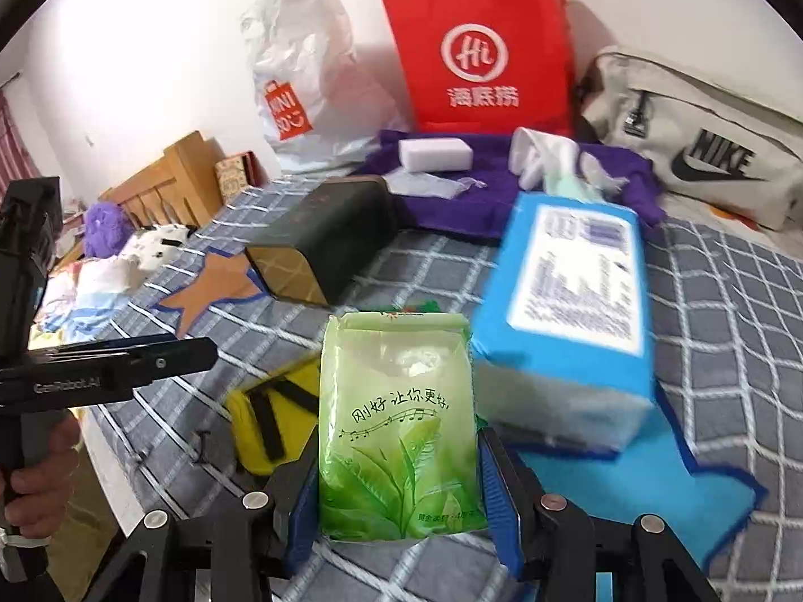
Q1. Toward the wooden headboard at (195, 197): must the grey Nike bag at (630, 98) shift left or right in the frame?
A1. Left.

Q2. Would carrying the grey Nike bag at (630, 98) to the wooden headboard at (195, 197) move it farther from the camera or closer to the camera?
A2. Farther.

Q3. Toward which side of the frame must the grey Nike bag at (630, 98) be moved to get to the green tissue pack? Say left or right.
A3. Left.

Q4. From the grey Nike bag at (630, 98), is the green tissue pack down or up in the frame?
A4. Down.

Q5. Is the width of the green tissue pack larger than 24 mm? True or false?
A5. True.

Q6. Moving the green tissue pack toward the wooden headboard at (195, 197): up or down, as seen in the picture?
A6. Up.

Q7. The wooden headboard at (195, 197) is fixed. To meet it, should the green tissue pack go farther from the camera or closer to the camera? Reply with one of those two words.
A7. Farther.

